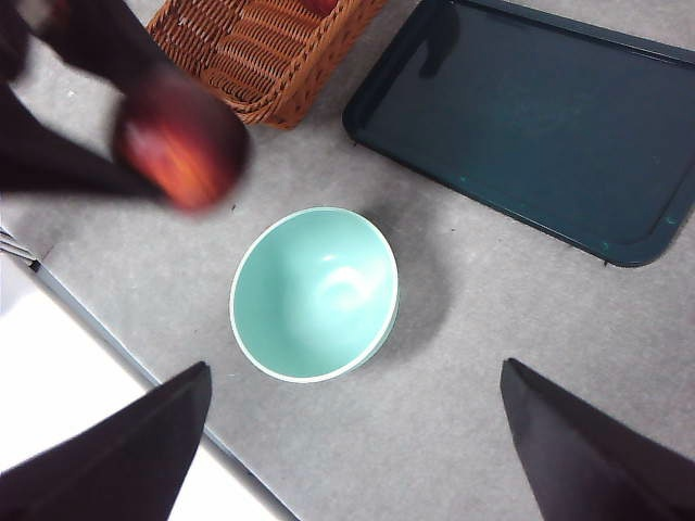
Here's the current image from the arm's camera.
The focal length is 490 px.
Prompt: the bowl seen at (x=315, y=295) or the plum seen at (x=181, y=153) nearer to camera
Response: the plum

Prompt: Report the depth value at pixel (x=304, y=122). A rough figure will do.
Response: 45 cm

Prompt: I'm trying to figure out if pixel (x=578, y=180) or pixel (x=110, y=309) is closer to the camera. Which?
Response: pixel (x=578, y=180)

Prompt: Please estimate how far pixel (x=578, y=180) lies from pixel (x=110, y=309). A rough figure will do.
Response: 40 cm

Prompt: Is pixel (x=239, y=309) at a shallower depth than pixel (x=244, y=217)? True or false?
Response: true

